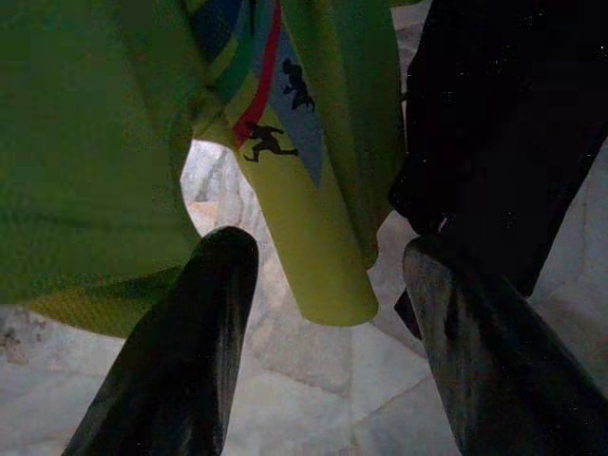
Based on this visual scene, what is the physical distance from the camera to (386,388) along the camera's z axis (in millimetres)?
631

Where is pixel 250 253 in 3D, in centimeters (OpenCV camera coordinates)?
(-1.4, 0.6, 9.3)

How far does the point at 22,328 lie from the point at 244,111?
0.830 metres

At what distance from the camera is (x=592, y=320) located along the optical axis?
626 millimetres

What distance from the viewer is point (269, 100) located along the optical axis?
173 millimetres

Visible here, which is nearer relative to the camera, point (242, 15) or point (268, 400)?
point (242, 15)

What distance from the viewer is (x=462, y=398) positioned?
74mm

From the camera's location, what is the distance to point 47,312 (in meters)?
0.078

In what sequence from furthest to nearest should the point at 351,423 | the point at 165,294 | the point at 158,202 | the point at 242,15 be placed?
the point at 351,423 > the point at 242,15 > the point at 158,202 > the point at 165,294

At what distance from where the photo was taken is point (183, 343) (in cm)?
5.9

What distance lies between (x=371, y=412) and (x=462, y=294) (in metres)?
0.624

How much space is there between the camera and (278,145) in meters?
0.192

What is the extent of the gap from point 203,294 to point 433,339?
0.171 ft

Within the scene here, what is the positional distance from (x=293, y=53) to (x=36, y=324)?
0.828 meters

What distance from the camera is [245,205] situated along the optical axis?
30.12 inches

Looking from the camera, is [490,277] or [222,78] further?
[222,78]

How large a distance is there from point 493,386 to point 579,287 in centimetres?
72.8

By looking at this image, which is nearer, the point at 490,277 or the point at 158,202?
the point at 490,277

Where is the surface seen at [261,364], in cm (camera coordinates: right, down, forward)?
(-8.3, 23.8, 67.1)

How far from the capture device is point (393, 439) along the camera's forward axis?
0.603 meters

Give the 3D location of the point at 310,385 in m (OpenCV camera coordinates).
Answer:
(0.001, 0.265, 0.648)

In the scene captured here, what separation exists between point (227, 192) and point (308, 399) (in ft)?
1.377

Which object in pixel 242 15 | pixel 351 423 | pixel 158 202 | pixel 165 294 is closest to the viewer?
pixel 165 294
